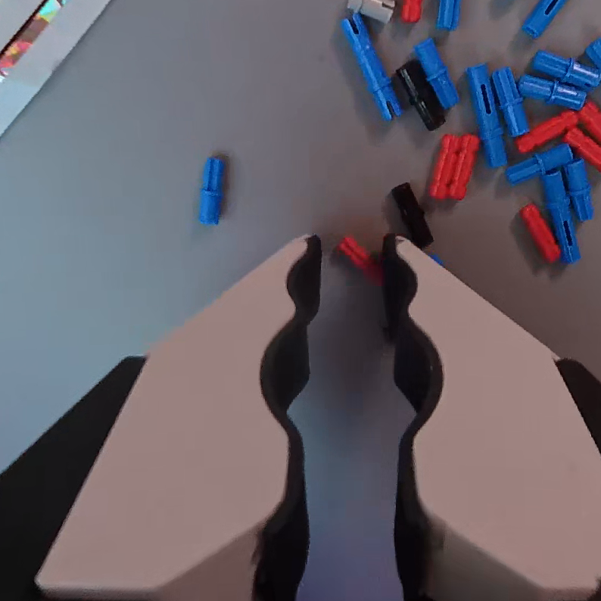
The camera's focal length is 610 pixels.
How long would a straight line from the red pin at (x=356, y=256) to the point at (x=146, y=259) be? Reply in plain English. Looks like 5.3 cm.
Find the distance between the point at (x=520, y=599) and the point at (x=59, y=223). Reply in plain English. About 13.4 cm, straight-line.
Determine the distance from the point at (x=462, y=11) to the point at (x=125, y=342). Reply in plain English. About 11.6 cm, straight-line.
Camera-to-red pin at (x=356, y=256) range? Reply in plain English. The camera is 15.2 cm from the red pin at (x=356, y=256).
